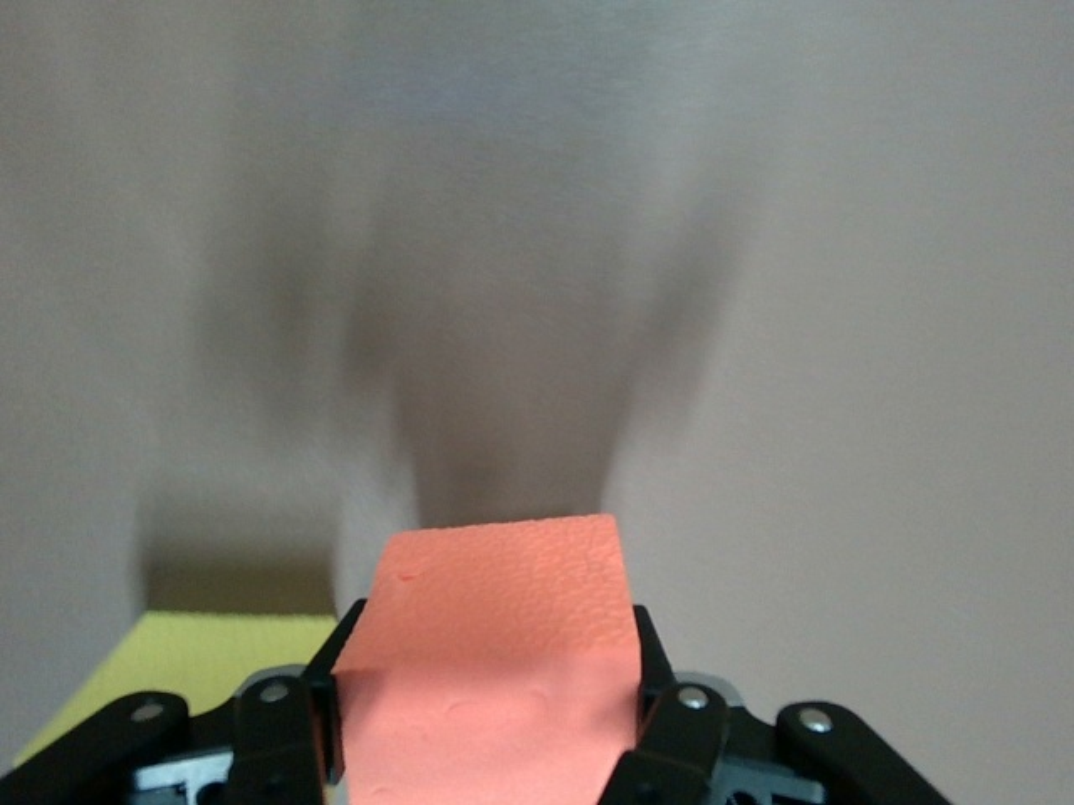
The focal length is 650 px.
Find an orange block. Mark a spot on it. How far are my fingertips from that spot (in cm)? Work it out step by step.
Where the fingertips would meet: at (501, 655), depth ≈ 16.4 cm
Orange block: at (490, 663), depth ≈ 12.0 cm
Ahead = object depth - fingertip depth = 12.0 - 16.4 = -4.4 cm
Right of the fingertips ≈ 0.1 cm
Down from the fingertips ≈ -1.5 cm
Distance = sqrt(ahead^2 + right^2 + down^2) = sqrt((-4.4)^2 + 0.1^2 + (-1.5)^2) = 4.6 cm
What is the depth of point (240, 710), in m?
0.109
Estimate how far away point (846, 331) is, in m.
0.196
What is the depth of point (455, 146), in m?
0.174
